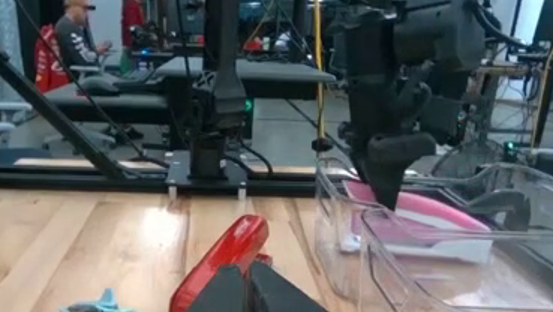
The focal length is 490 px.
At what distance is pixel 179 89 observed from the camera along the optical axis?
1.194 meters

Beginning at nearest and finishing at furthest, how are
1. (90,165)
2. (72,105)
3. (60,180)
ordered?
(60,180)
(90,165)
(72,105)

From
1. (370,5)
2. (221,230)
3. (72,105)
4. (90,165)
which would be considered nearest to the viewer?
(370,5)

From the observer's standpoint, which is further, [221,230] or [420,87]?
[221,230]

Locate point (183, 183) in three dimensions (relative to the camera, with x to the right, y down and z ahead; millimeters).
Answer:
(-143, 43, 735)

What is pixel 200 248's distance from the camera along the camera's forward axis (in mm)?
567

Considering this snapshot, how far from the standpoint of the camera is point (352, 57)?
527 millimetres

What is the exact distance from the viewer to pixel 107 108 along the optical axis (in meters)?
1.239

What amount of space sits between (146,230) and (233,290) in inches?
21.46

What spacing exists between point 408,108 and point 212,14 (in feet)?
1.036

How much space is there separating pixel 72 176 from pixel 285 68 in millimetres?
804

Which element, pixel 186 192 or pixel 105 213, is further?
pixel 186 192

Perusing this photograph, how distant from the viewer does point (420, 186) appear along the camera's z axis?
811mm

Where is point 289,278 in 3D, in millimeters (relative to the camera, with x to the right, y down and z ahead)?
(13, 129, 513)

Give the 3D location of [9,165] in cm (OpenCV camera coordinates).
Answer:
(-45.4, 1.4, 77.3)

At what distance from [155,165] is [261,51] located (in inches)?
37.89

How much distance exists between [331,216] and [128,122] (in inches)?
34.79

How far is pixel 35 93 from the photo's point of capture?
0.682m

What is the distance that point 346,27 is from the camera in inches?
20.58

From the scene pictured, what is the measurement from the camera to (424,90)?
1.729ft

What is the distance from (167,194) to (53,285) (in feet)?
1.015

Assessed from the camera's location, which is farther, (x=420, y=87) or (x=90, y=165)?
(x=90, y=165)

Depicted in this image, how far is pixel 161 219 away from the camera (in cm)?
64.1
